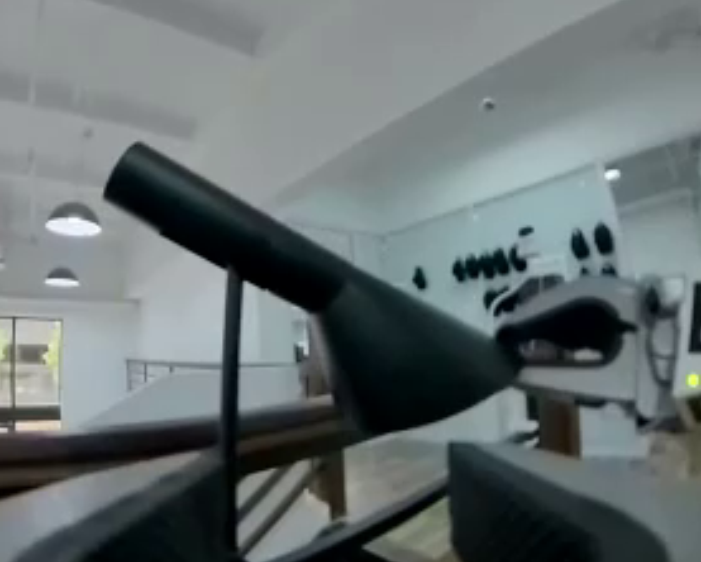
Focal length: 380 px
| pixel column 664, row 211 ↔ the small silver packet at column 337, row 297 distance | Small silver packet not visible. |
| spatial distance pixel column 583, row 429 to pixel column 183, row 41 | 4.92 m. |
| can see the thin black stem | Yes. |
